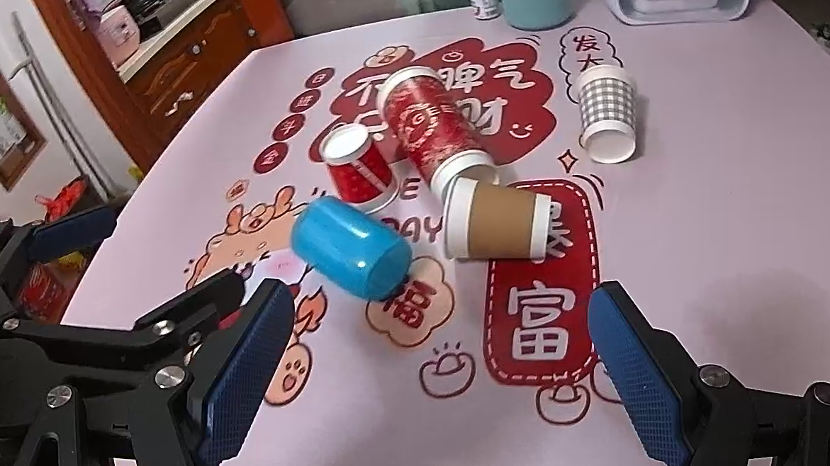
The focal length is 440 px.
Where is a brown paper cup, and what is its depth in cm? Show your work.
Position in the image: (490, 221)
Opposite edges: (444, 216), (548, 229)
Apparent span = √((548 - 444)² + (229 - 216)²) = 105 px
True span ≈ 8.4 cm
Distance = focal length · true span / apparent span = 440 · 8.4 / 105 = 35.2 cm
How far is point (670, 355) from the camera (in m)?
0.081
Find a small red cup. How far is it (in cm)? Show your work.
Position in the image: (360, 173)
Opposite edges: (337, 128), (378, 209)
Apparent span = √((378 - 337)² + (209 - 128)²) = 91 px
True span ≈ 9.6 cm
Distance = focal length · true span / apparent span = 440 · 9.6 / 91 = 46.4 cm
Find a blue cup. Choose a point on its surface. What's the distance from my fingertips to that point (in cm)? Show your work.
Where the fingertips would meet: pixel (444, 295), depth ≈ 12.9 cm
Blue cup: pixel (349, 246), depth ≈ 36.3 cm
Forward = object depth - fingertip depth = 36.3 - 12.9 = 23.4 cm
Right of the fingertips ≈ -8.0 cm
Down from the fingertips ≈ 2.4 cm
Straight-line distance = √(forward² + right² + down²) = √(23.4² + (-8.0)² + 2.4²) = 24.8 cm
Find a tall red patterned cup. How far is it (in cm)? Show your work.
Position in the image: (419, 112)
Opposite edges: (406, 153), (463, 116)
Apparent span = √((463 - 406)² + (153 - 116)²) = 68 px
True span ≈ 6.9 cm
Distance = focal length · true span / apparent span = 440 · 6.9 / 68 = 44.6 cm
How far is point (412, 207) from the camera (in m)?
0.458
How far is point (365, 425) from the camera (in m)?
0.298
